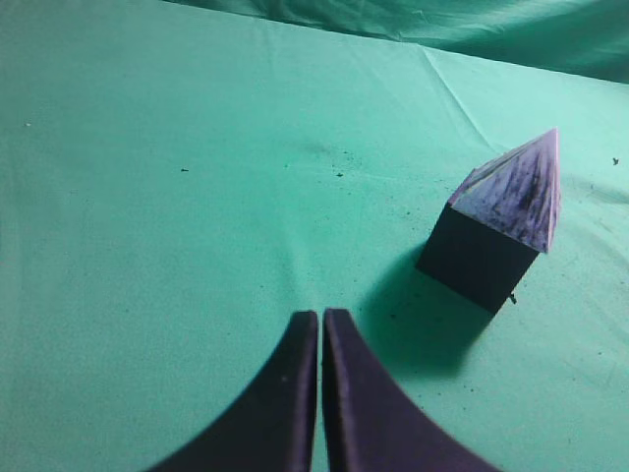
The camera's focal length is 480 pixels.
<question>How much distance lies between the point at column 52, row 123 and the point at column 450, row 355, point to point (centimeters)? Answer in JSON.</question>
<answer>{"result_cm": 34.1}</answer>
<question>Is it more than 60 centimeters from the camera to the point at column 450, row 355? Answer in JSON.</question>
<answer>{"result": false}</answer>
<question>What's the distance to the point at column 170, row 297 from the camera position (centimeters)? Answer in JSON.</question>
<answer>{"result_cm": 28.2}</answer>
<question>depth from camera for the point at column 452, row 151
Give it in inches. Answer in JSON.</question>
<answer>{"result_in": 19.0}</answer>
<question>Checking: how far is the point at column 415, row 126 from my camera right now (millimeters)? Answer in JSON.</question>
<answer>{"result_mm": 508}</answer>
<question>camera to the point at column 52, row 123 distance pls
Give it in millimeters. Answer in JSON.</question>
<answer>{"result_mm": 385}</answer>
